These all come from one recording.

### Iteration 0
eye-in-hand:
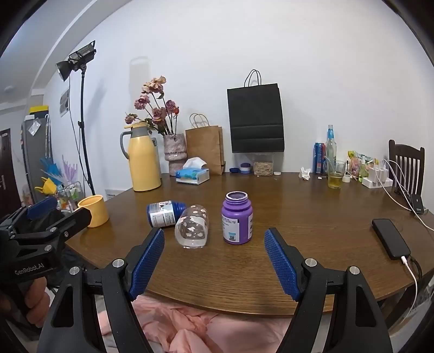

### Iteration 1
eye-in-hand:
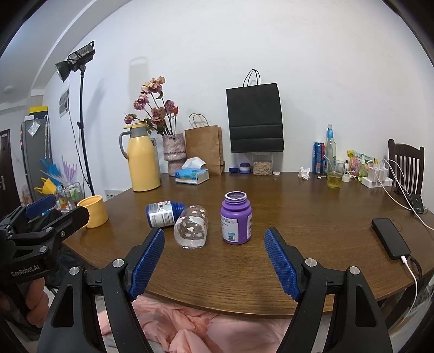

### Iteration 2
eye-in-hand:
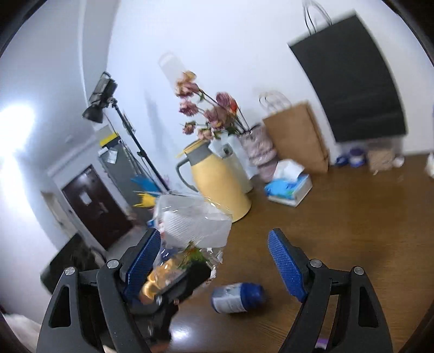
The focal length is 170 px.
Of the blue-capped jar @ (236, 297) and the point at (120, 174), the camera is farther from the point at (120, 174).
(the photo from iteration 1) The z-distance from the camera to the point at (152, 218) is 37.2 centimeters.
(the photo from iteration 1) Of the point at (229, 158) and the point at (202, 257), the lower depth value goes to the point at (202, 257).
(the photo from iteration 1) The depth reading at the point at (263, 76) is 71.5 centimeters.
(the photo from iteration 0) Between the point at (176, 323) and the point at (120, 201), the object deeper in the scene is the point at (120, 201).
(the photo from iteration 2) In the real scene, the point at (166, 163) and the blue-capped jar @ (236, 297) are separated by 163.8 centimeters, point to point.
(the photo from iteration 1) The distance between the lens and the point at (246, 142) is 74.8 centimeters.
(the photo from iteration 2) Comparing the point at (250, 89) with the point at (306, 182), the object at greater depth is the point at (250, 89).
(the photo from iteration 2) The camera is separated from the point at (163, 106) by 110.3 centimeters.
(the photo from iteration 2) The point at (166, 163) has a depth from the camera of 173.1 centimeters.
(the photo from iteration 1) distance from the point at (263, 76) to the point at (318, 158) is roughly 51.0 centimeters
